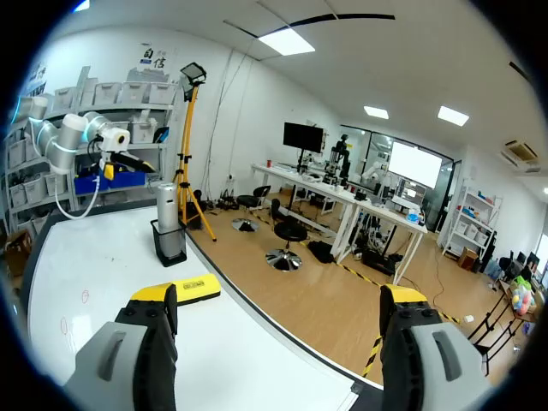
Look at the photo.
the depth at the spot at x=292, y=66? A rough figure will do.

It's about 99 inches away.

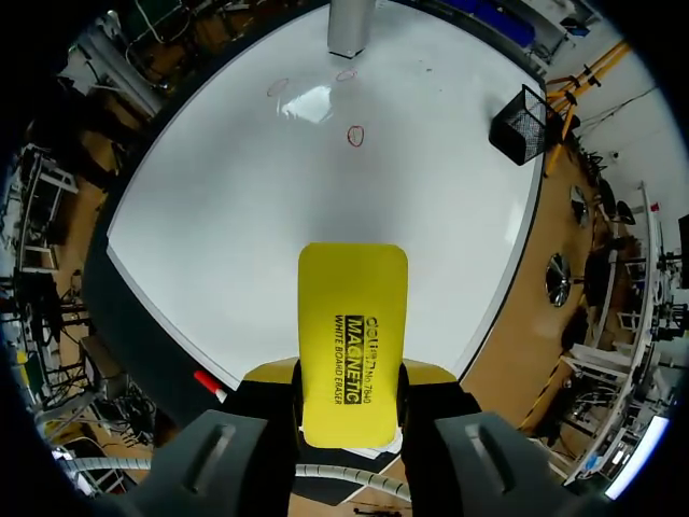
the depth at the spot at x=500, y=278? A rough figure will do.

It's about 10 inches away.

